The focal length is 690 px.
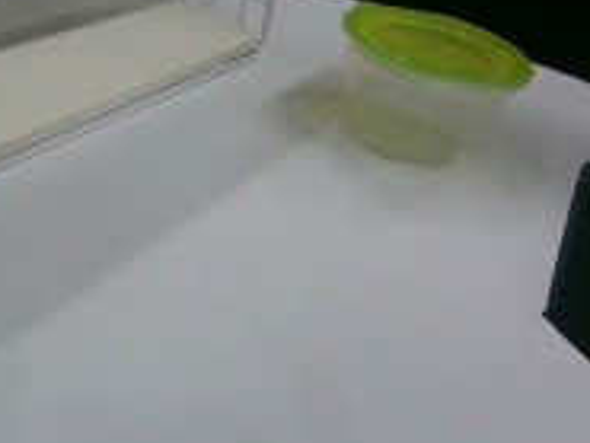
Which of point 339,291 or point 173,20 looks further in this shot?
point 173,20

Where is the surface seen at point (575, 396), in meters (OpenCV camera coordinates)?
(0.102, 0.065, 0.294)

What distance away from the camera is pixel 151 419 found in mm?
225

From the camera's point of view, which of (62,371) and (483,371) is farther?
(483,371)

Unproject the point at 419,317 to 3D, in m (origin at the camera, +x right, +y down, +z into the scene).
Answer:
(0.049, 0.039, 0.307)

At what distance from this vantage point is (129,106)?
1.240 feet

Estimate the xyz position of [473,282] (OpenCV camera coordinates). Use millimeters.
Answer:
(77, 26, 338)

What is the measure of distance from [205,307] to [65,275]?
0.186 feet

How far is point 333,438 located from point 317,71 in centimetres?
30.8

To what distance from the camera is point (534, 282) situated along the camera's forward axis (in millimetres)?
351

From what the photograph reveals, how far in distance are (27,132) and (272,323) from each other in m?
0.147

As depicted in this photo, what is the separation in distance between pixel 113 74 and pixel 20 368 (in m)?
0.208

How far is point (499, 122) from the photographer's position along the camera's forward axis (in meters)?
0.497

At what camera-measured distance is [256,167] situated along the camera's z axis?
0.370m

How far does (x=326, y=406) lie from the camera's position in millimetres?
253

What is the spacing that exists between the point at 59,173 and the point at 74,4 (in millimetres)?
191

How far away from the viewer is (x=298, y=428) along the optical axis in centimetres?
24.1

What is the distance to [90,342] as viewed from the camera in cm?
24.2

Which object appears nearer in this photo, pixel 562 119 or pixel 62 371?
pixel 62 371

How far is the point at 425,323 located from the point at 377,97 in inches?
5.39

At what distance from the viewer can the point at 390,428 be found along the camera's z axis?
25.3 centimetres

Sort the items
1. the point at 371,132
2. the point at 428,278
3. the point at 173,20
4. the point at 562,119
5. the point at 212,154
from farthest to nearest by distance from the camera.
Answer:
the point at 562,119, the point at 173,20, the point at 371,132, the point at 212,154, the point at 428,278

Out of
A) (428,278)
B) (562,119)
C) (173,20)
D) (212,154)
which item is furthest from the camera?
(562,119)
